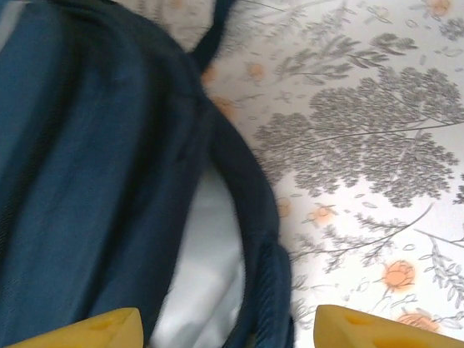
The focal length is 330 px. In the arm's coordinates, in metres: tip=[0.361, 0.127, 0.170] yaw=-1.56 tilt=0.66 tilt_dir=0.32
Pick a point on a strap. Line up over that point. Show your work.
Strap: pixel (206, 50)
Going straight down, the gripper lands at: (267, 289)
Gap right in the image ≈ -0.050 m
Gap up in the image ≈ 0.200 m
Image right, in the arm's axes = (cos(yaw), sin(yaw)) = (cos(-1.56), sin(-1.56)) = (0.011, -1.000)
Image up, in the arm's axes = (-sin(yaw), cos(yaw)) = (1.000, 0.011)
Move = gap right * image right + gap up * image up = -0.050 * (0.011, -1.000) + 0.200 * (1.000, 0.011) = (0.199, 0.052) m
Goal = tip + move = (0.361, 0.127) + (0.199, 0.052) = (0.560, 0.179) m
Distance to move = sqrt(0.199^2 + 0.052^2) = 0.206 m
Lined up before moving (within 0.02 m)? 0.206 >= 0.02, so no
